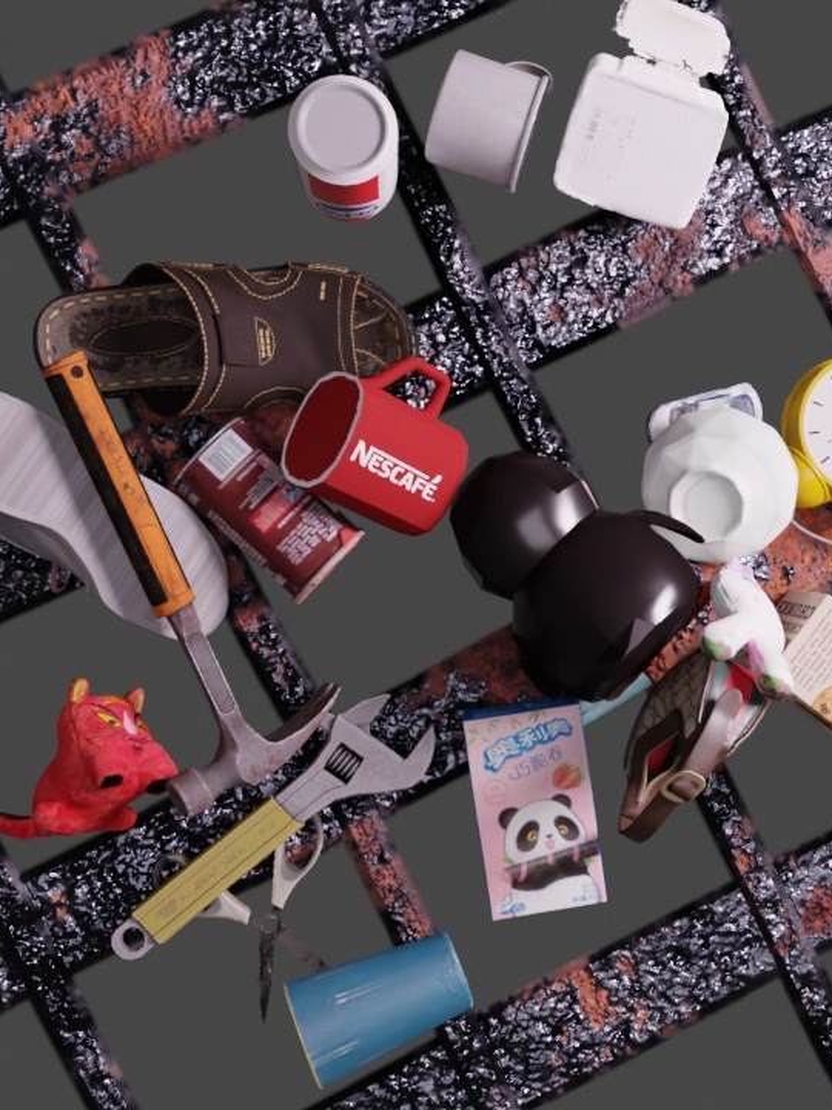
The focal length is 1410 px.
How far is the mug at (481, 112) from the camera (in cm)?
101.1
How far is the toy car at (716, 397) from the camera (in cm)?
105.6
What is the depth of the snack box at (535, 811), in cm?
103.9
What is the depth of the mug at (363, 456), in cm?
98.3
